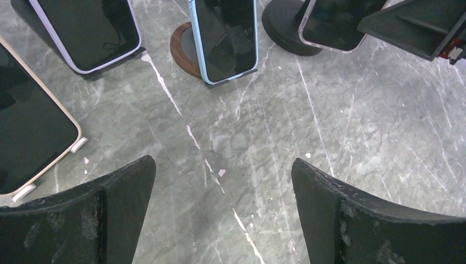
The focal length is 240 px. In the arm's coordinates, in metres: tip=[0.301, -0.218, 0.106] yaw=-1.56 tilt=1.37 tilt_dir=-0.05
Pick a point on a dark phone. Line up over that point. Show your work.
Dark phone: pixel (38, 129)
Going straight down, the gripper lands at: (197, 194)
Gap right in the picture ≈ -0.133 m
Gap up in the picture ≈ 0.030 m
Picture right, in the arm's axes = (cos(yaw), sin(yaw)) = (cos(-1.56), sin(-1.56)) = (0.011, -1.000)
Picture up, in the arm's axes = (-sin(yaw), cos(yaw)) = (1.000, 0.011)
Move = gap right * picture right + gap up * picture up = -0.133 * (0.011, -1.000) + 0.030 * (1.000, 0.011) = (0.029, 0.133) m
Goal = tip + move = (0.301, -0.218) + (0.029, 0.133) = (0.330, -0.085) m
Length of the move = sqrt(0.029^2 + 0.133^2) = 0.136 m
Lined up before moving (within 0.02 m)? 0.136 >= 0.02, so no
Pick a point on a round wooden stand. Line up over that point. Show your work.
Round wooden stand: pixel (183, 53)
Going straight down, the gripper lands at: (197, 194)
Gap right in the picture ≈ -0.033 m
Gap up in the picture ≈ 0.163 m
Picture right, in the arm's axes = (cos(yaw), sin(yaw)) = (cos(-1.56), sin(-1.56)) = (0.011, -1.000)
Picture up, in the arm's axes = (-sin(yaw), cos(yaw)) = (1.000, 0.011)
Move = gap right * picture right + gap up * picture up = -0.033 * (0.011, -1.000) + 0.163 * (1.000, 0.011) = (0.163, 0.035) m
Goal = tip + move = (0.301, -0.218) + (0.163, 0.035) = (0.464, -0.183) m
Length of the move = sqrt(0.163^2 + 0.035^2) = 0.167 m
Lined up before moving (within 0.02 m)? 0.167 >= 0.02, so no
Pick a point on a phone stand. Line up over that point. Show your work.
Phone stand: pixel (94, 76)
Going straight down, the gripper lands at: (197, 194)
Gap right in the picture ≈ -0.121 m
Gap up in the picture ≈ 0.114 m
Picture right, in the arm's axes = (cos(yaw), sin(yaw)) = (cos(-1.56), sin(-1.56)) = (0.011, -1.000)
Picture up, in the arm's axes = (-sin(yaw), cos(yaw)) = (1.000, 0.011)
Move = gap right * picture right + gap up * picture up = -0.121 * (0.011, -1.000) + 0.114 * (1.000, 0.011) = (0.113, 0.122) m
Goal = tip + move = (0.301, -0.218) + (0.113, 0.122) = (0.414, -0.096) m
Length of the move = sqrt(0.113^2 + 0.122^2) = 0.166 m
Lined up before moving (within 0.02 m)? 0.166 >= 0.02, so no
